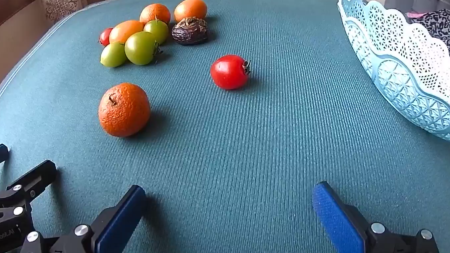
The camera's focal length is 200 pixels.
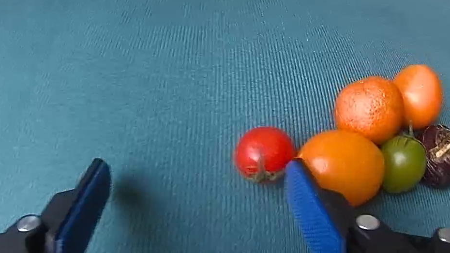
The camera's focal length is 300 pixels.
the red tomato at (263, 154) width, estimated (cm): 3
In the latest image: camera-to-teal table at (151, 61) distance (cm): 18
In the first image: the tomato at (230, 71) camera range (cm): 14
